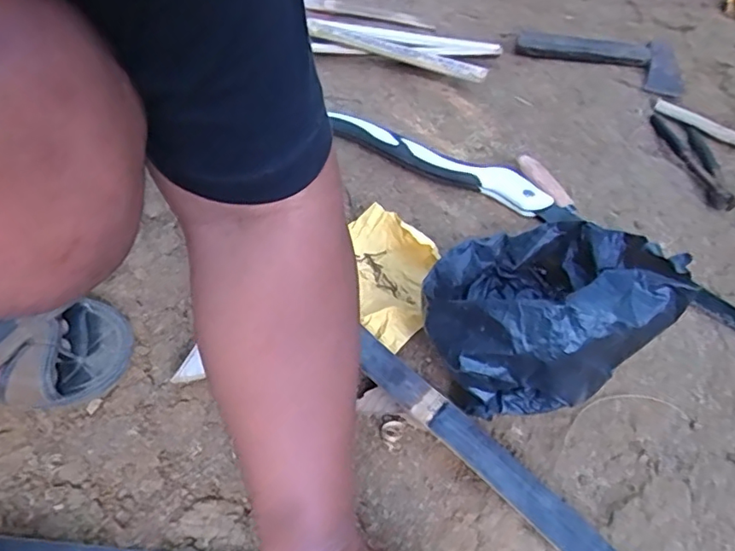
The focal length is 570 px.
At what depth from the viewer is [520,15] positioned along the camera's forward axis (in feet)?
3.322

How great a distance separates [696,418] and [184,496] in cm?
42.9

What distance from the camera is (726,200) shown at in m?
0.695

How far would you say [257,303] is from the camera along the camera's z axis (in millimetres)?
287

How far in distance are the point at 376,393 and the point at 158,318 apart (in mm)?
213

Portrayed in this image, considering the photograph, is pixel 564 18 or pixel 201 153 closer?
pixel 201 153

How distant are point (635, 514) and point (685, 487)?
5.7cm

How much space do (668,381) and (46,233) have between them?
1.707ft

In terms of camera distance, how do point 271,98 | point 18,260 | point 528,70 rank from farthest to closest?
point 528,70 → point 271,98 → point 18,260

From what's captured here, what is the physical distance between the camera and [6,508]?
1.326 feet

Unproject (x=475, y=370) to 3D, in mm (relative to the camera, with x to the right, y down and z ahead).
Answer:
(84, 74, 444)

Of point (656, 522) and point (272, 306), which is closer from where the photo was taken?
point (272, 306)

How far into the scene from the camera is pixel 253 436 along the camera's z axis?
31.0cm

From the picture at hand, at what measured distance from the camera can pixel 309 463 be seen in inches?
11.97

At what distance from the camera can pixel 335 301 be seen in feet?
0.944

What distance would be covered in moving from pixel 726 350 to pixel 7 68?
61.2 cm

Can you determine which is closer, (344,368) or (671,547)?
(344,368)

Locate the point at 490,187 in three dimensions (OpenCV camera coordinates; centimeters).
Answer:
(14.3, -10.3, 66.4)

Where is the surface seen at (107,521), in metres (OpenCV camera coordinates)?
(-0.183, 0.173, 0.400)

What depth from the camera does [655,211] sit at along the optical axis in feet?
2.242

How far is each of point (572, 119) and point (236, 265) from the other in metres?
0.659

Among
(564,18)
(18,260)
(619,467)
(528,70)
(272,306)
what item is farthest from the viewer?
(564,18)

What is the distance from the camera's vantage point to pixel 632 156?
0.759 m
